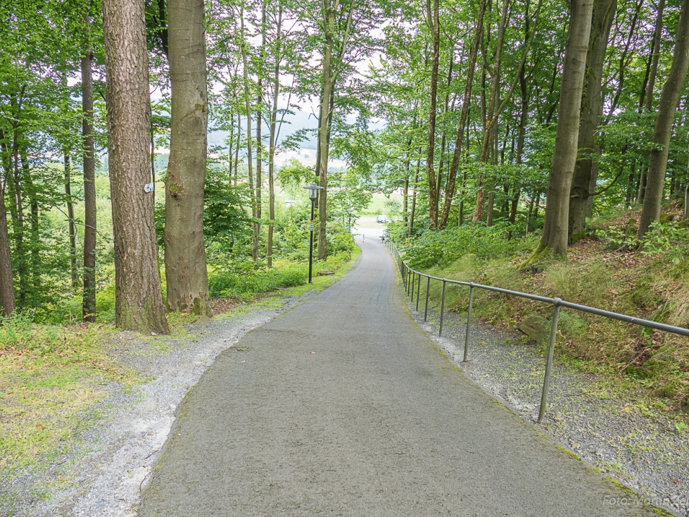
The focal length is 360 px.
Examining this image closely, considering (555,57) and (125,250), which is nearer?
(125,250)

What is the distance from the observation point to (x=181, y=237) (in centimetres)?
678

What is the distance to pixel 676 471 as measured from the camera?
2526 millimetres

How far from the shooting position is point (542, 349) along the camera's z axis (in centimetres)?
511

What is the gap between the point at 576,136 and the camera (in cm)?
759

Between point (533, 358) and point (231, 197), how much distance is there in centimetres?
903

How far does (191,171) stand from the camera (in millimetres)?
6690

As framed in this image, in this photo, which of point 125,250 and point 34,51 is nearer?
point 125,250

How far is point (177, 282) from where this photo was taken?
6911 mm

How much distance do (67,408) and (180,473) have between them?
1.35m

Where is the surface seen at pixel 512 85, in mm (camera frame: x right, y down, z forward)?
(7606, -7826, 16523)

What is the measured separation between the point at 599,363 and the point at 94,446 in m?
5.13

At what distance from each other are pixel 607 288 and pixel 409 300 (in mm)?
8022

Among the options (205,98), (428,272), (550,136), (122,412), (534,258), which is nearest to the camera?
(122,412)

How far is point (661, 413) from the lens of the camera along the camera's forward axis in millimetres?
3242

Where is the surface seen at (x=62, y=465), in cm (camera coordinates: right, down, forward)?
(-187, 138, 237)

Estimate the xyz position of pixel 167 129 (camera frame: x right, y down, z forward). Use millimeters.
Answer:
(-5757, -4188, 11637)

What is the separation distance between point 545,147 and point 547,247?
6290 mm

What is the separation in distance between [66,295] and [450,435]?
51.6 feet

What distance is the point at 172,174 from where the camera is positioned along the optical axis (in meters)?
6.63

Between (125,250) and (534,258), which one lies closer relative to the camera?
(125,250)

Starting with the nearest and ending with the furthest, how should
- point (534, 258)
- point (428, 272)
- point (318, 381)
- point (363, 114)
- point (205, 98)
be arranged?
point (318, 381)
point (205, 98)
point (534, 258)
point (428, 272)
point (363, 114)

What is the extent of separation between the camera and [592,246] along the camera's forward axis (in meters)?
9.15
